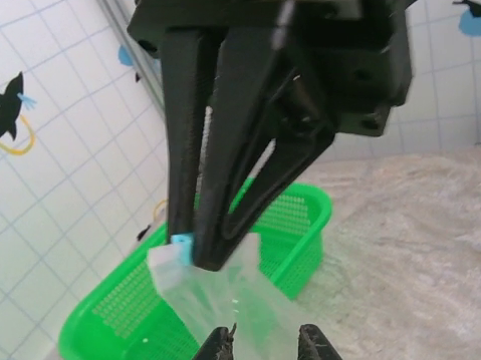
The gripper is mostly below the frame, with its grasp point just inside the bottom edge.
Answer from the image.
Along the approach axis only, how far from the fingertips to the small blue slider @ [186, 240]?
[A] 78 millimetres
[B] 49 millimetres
B

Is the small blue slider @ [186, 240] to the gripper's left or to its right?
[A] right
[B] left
B

